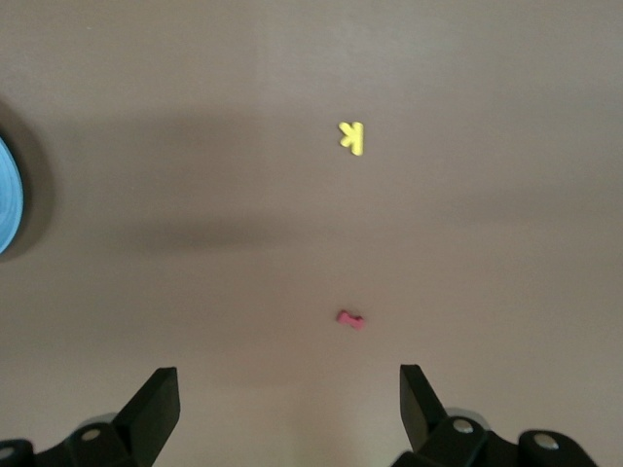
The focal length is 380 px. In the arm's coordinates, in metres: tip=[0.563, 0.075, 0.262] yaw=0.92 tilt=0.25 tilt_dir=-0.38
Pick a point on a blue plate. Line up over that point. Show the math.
Blue plate: at (12, 194)
Where the gripper would land: (284, 205)
Offset right in the picture ≈ -0.273 m
Offset up in the picture ≈ 0.025 m
Picture right, in the arm's axes = (cos(yaw), sin(yaw)) = (cos(0.92), sin(0.92)) = (0.606, 0.796)
Picture up, in the arm's axes = (-sin(yaw), cos(yaw)) = (-0.796, 0.606)
Move = offset right · picture right + offset up · picture up = -0.273 · (0.606, 0.796) + 0.025 · (-0.796, 0.606) = (-0.185, -0.202) m
Target = tip + move = (0.563, 0.075) + (-0.185, -0.202) = (0.378, -0.127) m
Length of the move = √((-0.185)² + (-0.202)²) = 0.274 m
Already lined up (within 0.02 m)? 0.274 ≥ 0.02, so no
